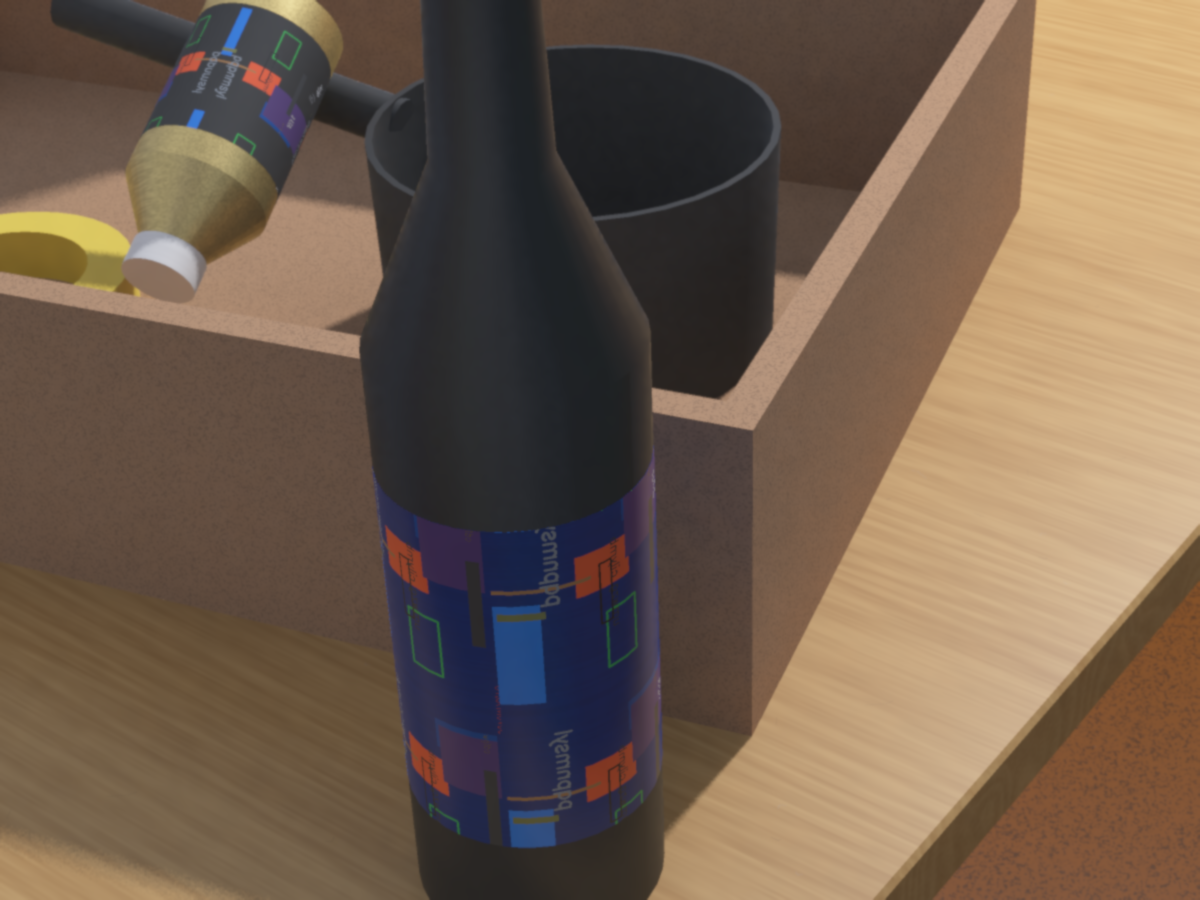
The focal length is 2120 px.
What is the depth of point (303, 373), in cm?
68.8
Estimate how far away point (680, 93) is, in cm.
93.2
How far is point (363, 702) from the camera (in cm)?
72.0
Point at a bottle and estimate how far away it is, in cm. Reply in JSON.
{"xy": [224, 137], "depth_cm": 82.2}
